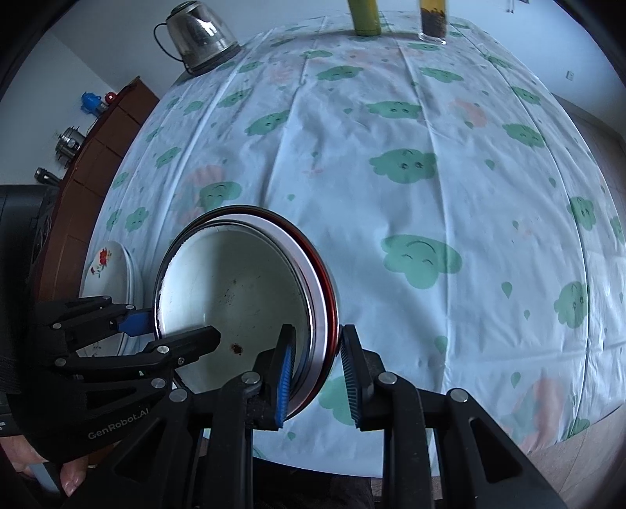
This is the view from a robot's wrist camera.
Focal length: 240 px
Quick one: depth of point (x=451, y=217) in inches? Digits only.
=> 7.1
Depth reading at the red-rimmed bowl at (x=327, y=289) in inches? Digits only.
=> 4.2
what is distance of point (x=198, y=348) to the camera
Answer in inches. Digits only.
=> 5.1
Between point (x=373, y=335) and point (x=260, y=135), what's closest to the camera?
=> point (x=373, y=335)
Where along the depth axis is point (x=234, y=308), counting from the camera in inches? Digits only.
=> 6.3
